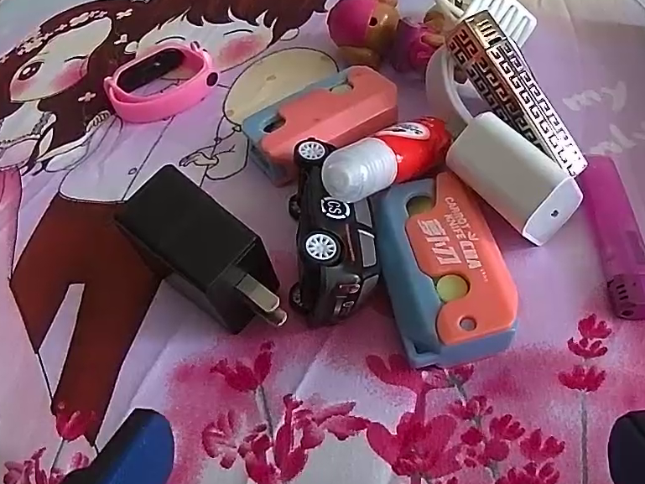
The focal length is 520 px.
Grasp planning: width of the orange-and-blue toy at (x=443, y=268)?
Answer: 0.041 m
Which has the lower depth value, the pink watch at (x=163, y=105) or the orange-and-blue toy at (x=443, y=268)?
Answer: The orange-and-blue toy
